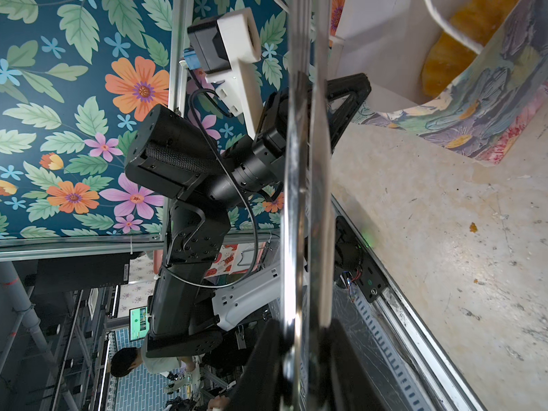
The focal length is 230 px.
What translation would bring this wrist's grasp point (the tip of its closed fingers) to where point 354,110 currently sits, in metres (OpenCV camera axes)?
(0.057, -0.128, 0.102)

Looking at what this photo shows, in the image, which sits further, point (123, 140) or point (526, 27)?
point (123, 140)

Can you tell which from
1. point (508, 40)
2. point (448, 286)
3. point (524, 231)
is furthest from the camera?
point (448, 286)

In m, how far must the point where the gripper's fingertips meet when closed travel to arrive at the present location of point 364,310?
0.487

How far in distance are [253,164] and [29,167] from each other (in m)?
0.544

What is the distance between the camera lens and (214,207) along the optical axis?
0.870ft

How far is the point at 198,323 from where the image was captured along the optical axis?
0.408 metres

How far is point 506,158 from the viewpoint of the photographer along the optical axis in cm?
28.1

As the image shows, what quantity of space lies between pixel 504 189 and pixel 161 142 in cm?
42.1

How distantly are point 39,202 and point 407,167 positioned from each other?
2.565 ft

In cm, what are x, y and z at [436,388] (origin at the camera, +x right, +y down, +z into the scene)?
(27.5, 28.9, 36.7)

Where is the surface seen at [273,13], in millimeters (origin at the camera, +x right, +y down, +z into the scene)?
(0, -366, 463)

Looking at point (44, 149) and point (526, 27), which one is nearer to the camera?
point (526, 27)

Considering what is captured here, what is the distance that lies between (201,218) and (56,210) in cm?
53.1

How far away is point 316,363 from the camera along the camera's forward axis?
6.8cm

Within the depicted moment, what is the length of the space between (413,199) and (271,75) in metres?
0.406

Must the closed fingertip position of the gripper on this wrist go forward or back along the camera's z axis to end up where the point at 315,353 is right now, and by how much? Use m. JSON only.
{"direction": "back", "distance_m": 0.026}

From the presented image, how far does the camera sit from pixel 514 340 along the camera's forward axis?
0.277 meters

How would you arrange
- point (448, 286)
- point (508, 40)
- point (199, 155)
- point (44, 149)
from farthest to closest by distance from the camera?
point (44, 149)
point (448, 286)
point (199, 155)
point (508, 40)

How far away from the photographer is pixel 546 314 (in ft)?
0.817

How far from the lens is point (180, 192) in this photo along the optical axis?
0.792ft

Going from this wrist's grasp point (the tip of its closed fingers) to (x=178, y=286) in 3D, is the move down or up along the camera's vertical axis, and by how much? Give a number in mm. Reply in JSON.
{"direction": "down", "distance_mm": 50}

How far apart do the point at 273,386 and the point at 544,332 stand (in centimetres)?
39.9

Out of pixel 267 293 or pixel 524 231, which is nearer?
pixel 524 231

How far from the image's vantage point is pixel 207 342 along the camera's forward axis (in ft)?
1.353

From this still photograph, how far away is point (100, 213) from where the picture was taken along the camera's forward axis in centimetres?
62.4

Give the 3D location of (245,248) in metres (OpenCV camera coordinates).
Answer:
(-0.103, 0.155, 0.910)
